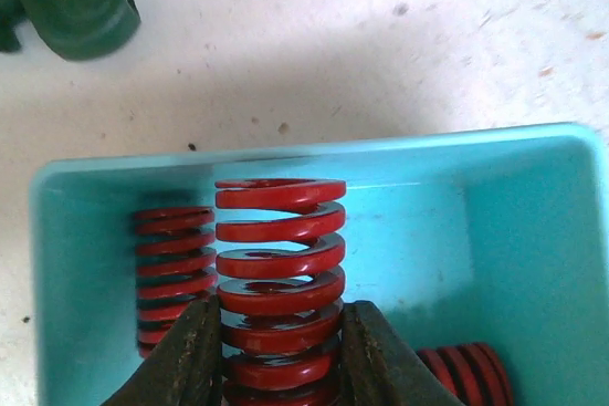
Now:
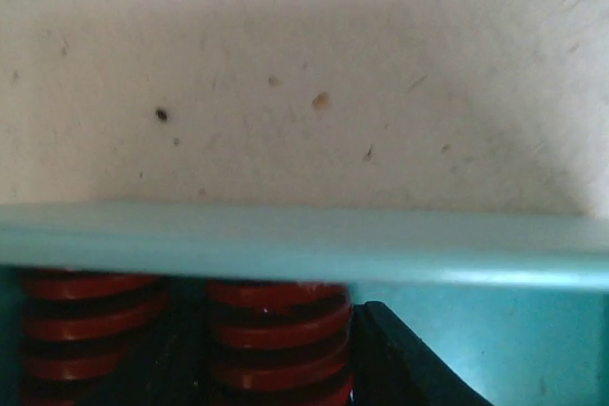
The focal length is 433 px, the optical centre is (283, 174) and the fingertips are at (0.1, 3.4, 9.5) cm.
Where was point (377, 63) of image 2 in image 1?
[313, 103]
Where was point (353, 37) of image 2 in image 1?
[297, 90]
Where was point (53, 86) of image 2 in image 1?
[126, 138]
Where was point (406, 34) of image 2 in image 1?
[326, 85]
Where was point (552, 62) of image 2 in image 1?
[410, 90]
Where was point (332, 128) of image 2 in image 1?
[291, 142]
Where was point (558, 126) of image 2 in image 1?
[420, 124]
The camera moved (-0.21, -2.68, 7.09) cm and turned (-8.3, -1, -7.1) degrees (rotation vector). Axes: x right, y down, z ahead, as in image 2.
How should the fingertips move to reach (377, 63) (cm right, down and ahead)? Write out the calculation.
Same point in image 1: (313, 103)
Lens distortion: small
With the camera's turn undone = (313, 103) rotated by (8.3, 1, 7.1) degrees = (335, 42)
Shift in x = 335 - 377 = -42 px
Pixels from centre = 335 - 283 = 52 px
Depth = (focal length * move right - pixels from centre * move ahead) / shift = (433 * (-0.21) - 52 * 7.09) / (-42) = (-90.93 - 368.68) / (-42) = -459.61 / (-42) = 10.9 cm
Right of the camera = (x - centre x) * depth / focal length = (377 - 283) * 10.9 / 433 = 2.4 cm
Down from the camera = (y - centre y) * depth / focal length = (63 - 174) * 10.9 / 433 = -2.8 cm
Offset = (right, down, depth) - fingertips = (2.4, -2.8, 10.9) - (0.1, 3.4, 9.5) = (2.3, -6.2, 1.4) cm
Between the fingers? no
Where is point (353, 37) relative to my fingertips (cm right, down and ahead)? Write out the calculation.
Same point in image 1: (297, 90)
Lens distortion: small
With the camera's turn undone = (297, 90) rotated by (8.3, 1, 7.1) degrees = (320, 26)
Shift in x = 320 - 353 = -33 px
Pixels from centre = 320 - 283 = 37 px
Depth = (focal length * move right - pixels from centre * move ahead) / shift = (433 * (-0.21) - 37 * 7.09) / (-33) = (-90.93 - 262.33) / (-33) = -353.26 / (-33) = 10.7 cm
Right of the camera = (x - centre x) * depth / focal length = (353 - 283) * 10.7 / 433 = 1.7 cm
Down from the camera = (y - centre y) * depth / focal length = (37 - 174) * 10.7 / 433 = -3.4 cm
Offset = (right, down, depth) - fingertips = (1.7, -3.4, 10.7) - (0.1, 3.4, 9.5) = (1.6, -6.8, 1.2) cm
Between the fingers? no
